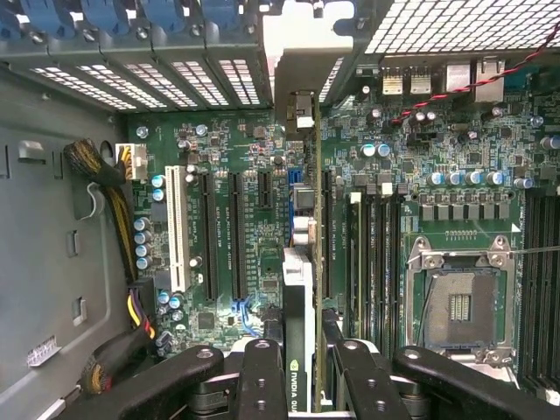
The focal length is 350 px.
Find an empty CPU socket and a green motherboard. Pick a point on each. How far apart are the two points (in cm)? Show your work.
Empty CPU socket: pixel (457, 302), depth ≈ 24.5 cm
Green motherboard: pixel (227, 157), depth ≈ 24.1 cm
Offset in the image plane ≈ 19.4 cm
Depth offset = 24.5 − 24.1 = 0.4 cm
Total distance = √(offset in the image plane² + depth offset²) = √(19.4² + 0.4²) = 19.4 cm
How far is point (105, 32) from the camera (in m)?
0.13
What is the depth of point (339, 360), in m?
0.10
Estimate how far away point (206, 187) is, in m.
0.24
